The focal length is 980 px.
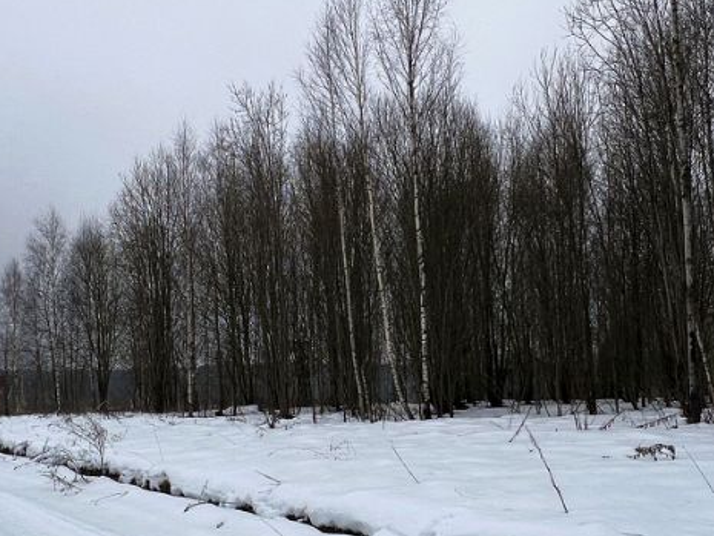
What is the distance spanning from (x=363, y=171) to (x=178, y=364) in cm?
1792

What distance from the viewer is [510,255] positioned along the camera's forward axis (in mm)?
28167

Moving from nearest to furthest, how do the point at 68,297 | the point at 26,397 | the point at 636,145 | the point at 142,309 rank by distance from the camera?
the point at 636,145
the point at 142,309
the point at 68,297
the point at 26,397

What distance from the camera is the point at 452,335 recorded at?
23.5 m

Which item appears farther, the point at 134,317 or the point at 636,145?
the point at 134,317

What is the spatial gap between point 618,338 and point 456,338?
384 centimetres

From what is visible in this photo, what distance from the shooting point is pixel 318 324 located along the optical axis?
23.6 meters

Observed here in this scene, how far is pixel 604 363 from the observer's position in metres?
26.3

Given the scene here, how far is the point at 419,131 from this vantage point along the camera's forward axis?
76.0ft

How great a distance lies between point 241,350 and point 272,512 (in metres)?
22.6

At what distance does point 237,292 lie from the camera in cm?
3048

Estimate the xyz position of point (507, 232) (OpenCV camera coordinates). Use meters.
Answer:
(4.29, -1.07, 28.48)

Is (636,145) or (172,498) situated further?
(636,145)

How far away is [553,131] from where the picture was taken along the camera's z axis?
1080 inches

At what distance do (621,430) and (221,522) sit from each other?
620 centimetres

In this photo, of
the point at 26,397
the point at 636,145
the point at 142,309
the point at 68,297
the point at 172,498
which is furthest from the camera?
the point at 26,397

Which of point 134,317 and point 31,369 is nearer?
point 134,317

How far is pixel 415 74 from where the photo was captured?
22.4 meters

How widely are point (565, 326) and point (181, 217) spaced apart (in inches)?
666

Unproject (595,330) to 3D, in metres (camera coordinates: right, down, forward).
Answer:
(5.82, 1.48, 24.76)

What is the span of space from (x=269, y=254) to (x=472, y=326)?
18.6ft

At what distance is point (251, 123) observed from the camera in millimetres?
28060

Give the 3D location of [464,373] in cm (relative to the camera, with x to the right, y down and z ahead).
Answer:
(283, 275, 2682)
